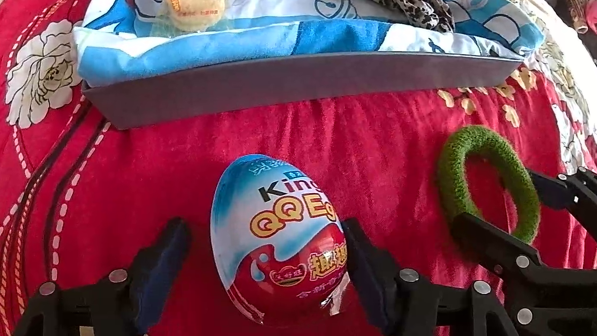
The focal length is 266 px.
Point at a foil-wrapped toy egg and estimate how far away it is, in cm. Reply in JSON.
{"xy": [277, 239], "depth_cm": 8.0}
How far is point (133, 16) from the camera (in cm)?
14.1
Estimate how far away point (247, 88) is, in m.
0.122
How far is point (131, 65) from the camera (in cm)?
8.8
